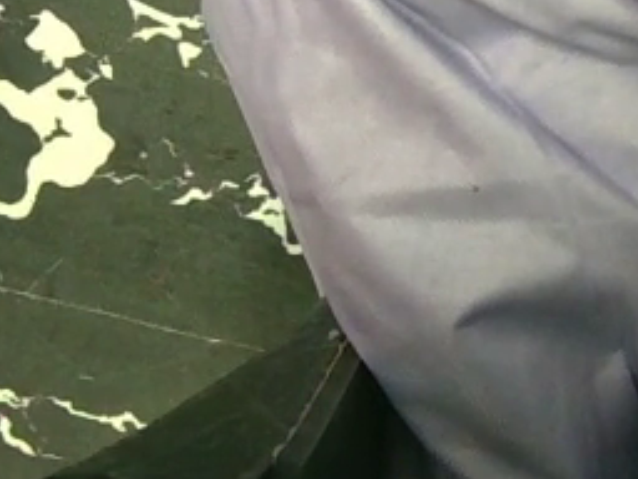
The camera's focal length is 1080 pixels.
Along the camera's viewing axis, pixel (230, 225) is 16.2 centimetres out.
From the viewpoint of this photo, pixel (474, 73) is 9.1 centimetres away.
Pixel (581, 328) appears at a camera distance of 9.7 centimetres.
Pixel (479, 407) is at a depth of 9.8 centimetres.
Ranking pixel (63, 278) and pixel (409, 160) by depth, the farther comes out as pixel (63, 278).
